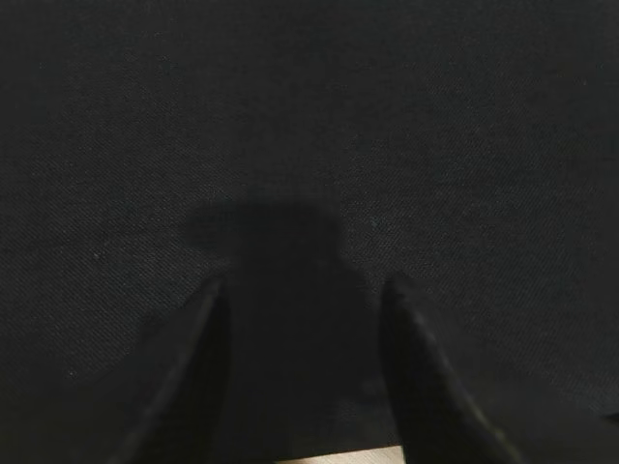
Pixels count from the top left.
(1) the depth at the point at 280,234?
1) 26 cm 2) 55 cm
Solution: 1
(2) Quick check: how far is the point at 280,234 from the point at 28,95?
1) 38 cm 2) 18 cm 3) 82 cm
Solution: 2
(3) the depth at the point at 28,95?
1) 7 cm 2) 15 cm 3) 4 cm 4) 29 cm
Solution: 4
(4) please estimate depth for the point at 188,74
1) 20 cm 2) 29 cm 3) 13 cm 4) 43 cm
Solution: 2
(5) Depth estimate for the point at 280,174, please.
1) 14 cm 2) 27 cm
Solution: 2
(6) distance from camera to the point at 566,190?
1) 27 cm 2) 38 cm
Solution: 1
